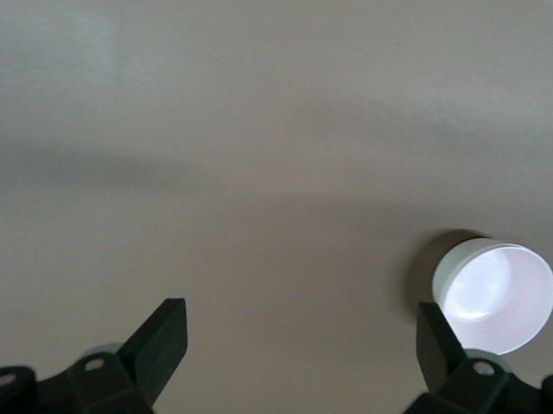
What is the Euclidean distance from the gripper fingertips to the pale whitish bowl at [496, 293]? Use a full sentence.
The separation between the fingertips and the pale whitish bowl measures 311 millimeters.

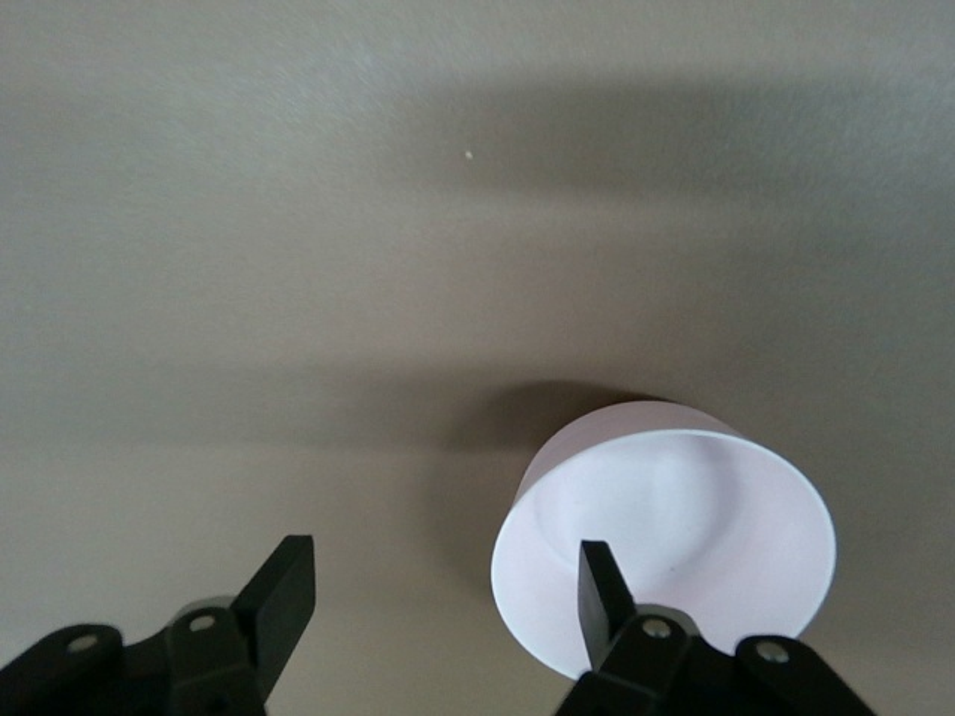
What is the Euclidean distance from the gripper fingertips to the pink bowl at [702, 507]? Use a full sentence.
The separation between the fingertips and the pink bowl at [702, 507] measures 130 millimeters.

